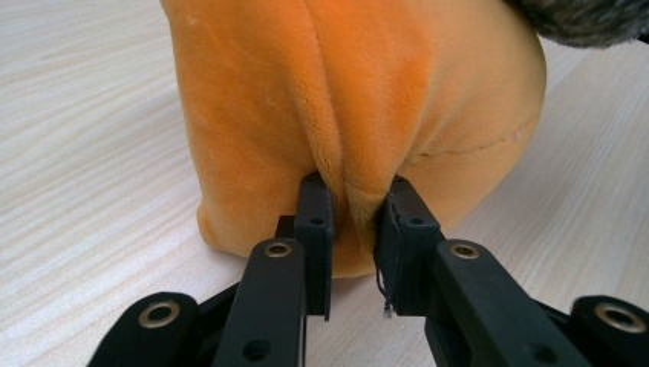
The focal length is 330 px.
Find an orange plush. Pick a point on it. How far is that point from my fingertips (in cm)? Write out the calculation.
Where the fingertips would meet: pixel (353, 205), depth ≈ 11.4 cm
Orange plush: pixel (363, 90), depth ≈ 7.6 cm
Forward = object depth - fingertip depth = 7.6 - 11.4 = -3.8 cm
Right of the fingertips ≈ -0.1 cm
Down from the fingertips ≈ -2.9 cm
Distance = sqrt(forward^2 + right^2 + down^2) = sqrt((-3.8)^2 + (-0.1)^2 + (-2.9)^2) = 4.8 cm
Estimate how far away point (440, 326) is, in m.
0.069
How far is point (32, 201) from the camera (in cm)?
15.2
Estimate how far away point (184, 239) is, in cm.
14.9
